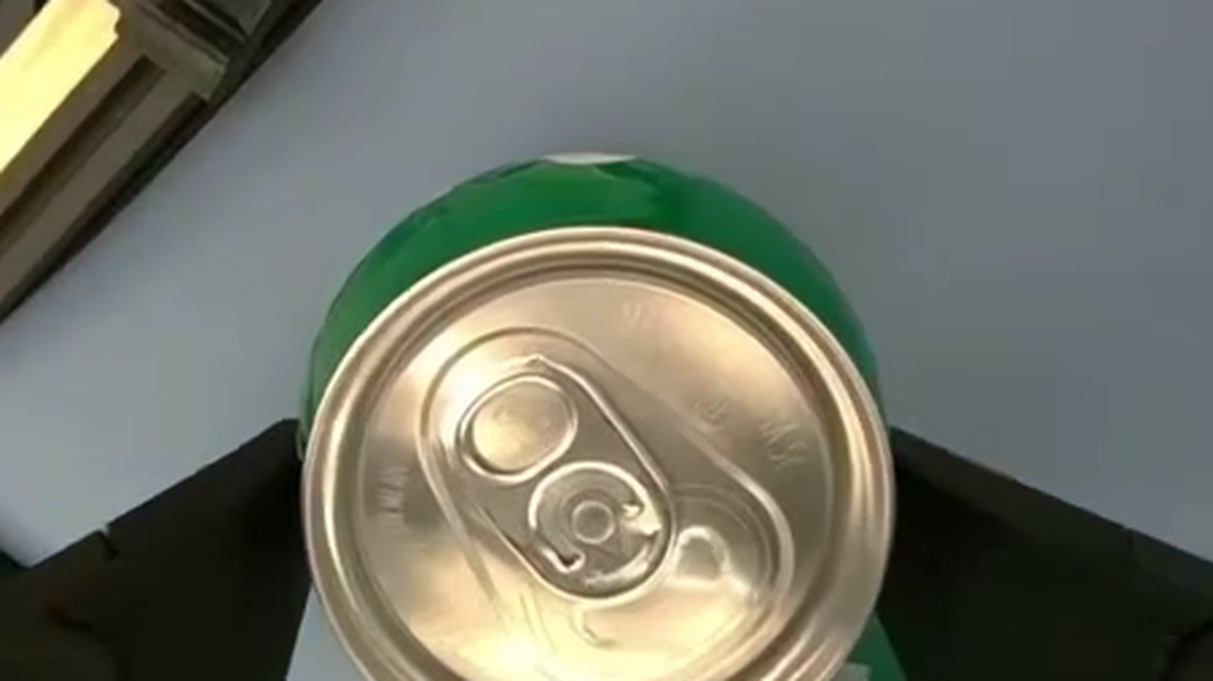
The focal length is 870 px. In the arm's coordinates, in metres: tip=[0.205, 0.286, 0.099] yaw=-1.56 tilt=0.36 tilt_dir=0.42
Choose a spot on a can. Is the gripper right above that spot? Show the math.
Can: at (597, 542)
Where the gripper would land: (586, 464)
Gap right in the picture ≈ 0.003 m
Gap up in the picture ≈ -0.003 m
Picture right, in the arm's axes = (cos(yaw), sin(yaw)) = (cos(-1.56), sin(-1.56)) = (0.011, -1.000)
Picture up, in the arm's axes = (-sin(yaw), cos(yaw)) = (1.000, 0.011)
Move = gap right × picture right + gap up × picture up = 0.003 × (0.011, -1.000) + (-0.003) × (1.000, 0.011) = (-0.003, -0.003) m
Target = tip + move = (0.205, 0.286) + (-0.003, -0.003) = (0.202, 0.283) m
Distance to move = √((-0.003)² + (-0.003)²) = 0.004 m
Lined up (within 0.02 m)? 0.004 < 0.02, so yes
